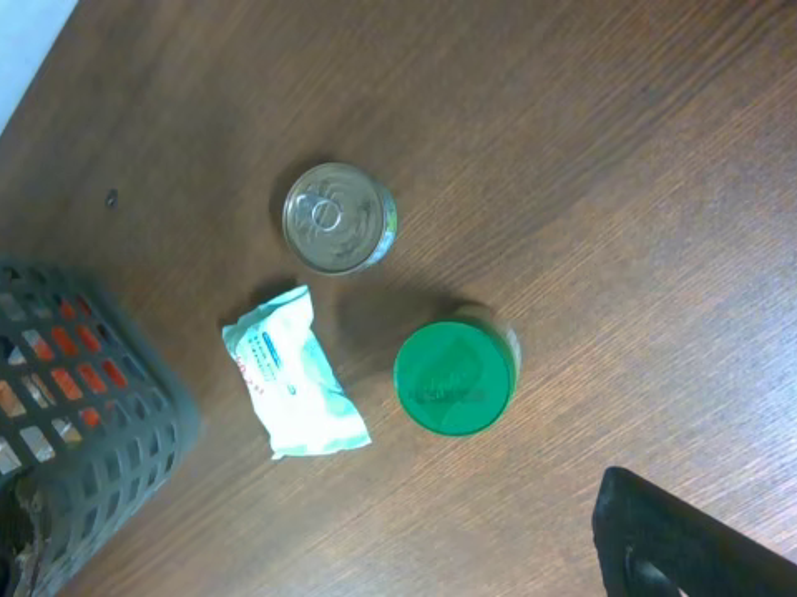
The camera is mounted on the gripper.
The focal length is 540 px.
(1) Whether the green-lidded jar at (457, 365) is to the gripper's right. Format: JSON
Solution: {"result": true}
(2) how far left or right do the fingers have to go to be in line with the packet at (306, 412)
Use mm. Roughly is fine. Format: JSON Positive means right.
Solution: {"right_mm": -15}
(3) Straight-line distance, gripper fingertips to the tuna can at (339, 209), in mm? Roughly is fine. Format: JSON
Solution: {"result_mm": 288}
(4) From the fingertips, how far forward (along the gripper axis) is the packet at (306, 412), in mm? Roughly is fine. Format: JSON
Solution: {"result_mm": 242}
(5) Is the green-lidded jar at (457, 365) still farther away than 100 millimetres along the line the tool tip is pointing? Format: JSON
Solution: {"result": true}
